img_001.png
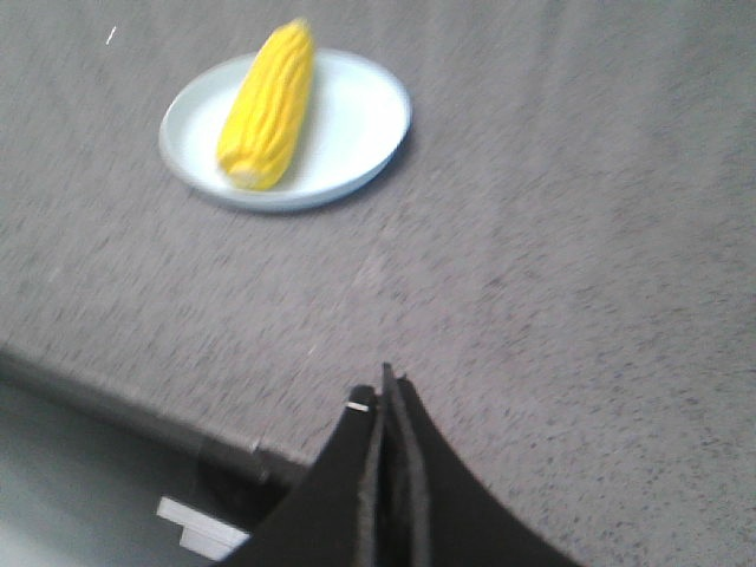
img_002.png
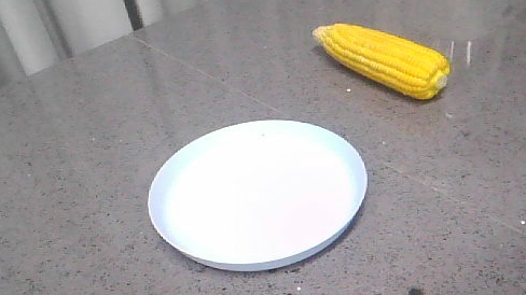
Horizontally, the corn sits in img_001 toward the left.
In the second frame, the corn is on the right.
